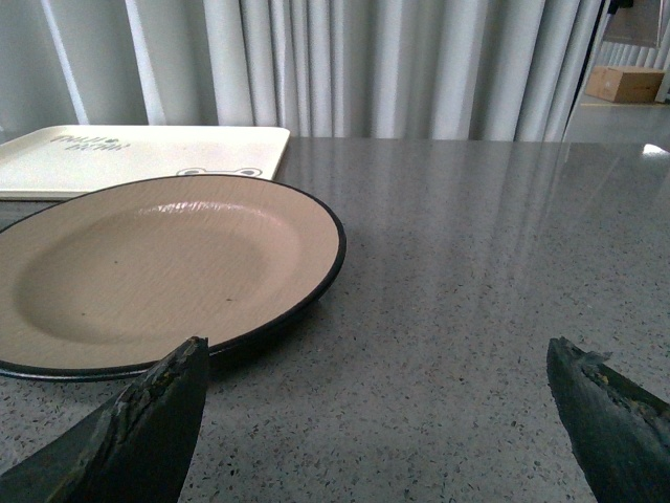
Operator: Is distance camera to the surface at (331, 315) smaller than 10 centimeters?
A: Yes
B: No
Robot: B
Operator: What's the spatial distance between the surface at (185, 440) and the surface at (128, 259)?
A: 24.5 centimeters
B: 38.1 centimeters
Robot: A
Operator: I need to know if the surface at (596, 376) is closer than 4 centimeters to the camera.
A: Yes
B: No
Robot: B
Operator: I'd like the distance from the camera to the surface at (47, 238).
A: 16.0 centimeters
B: 28.5 centimeters
Robot: B
Operator: If I drew a straight line from the surface at (95, 486) to the surface at (596, 376), how long would it be?
A: 17.3 centimeters
B: 9.1 centimeters
C: 32.8 centimeters
D: 62.4 centimeters
Robot: B
Operator: Which has the lower depth value, the surface at (128, 259) or the surface at (548, 436)?
A: the surface at (128, 259)
B: the surface at (548, 436)
Robot: B
Operator: Along the viewing direction, how far away is the surface at (185, 440)?
A: 14.5 centimeters
B: 8.8 centimeters
Robot: B
Operator: Let me know whether the surface at (95, 486) is farther from the camera than 10 centimeters.
A: Yes
B: No
Robot: B
